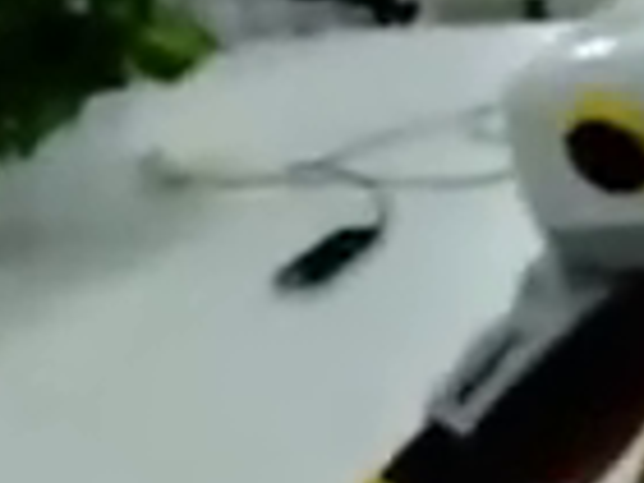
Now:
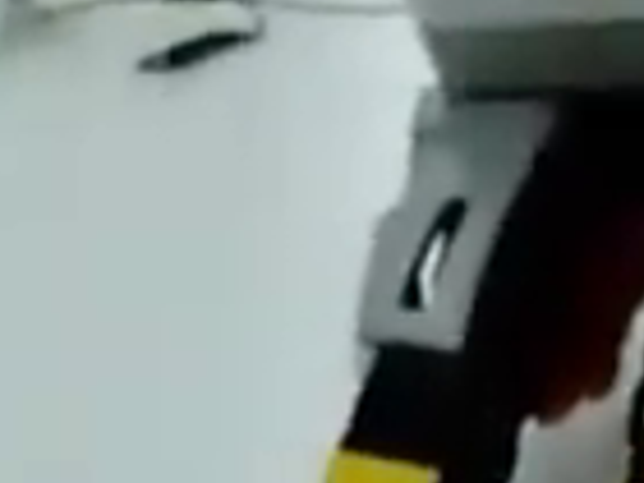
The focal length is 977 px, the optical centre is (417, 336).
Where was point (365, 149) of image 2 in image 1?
hidden
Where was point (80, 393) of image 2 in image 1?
out of view
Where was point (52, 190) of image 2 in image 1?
[224, 455]
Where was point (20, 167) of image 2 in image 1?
[189, 421]
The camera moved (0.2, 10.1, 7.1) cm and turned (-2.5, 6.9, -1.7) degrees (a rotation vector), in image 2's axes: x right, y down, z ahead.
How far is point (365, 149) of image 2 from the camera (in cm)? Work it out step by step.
Match in image 1: hidden, so can't triangulate
Depth by eye ≈ 45.1 cm
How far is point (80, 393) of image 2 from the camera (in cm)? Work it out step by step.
Match in image 1: out of view, so can't triangulate
Depth by eye ≈ 25.8 cm
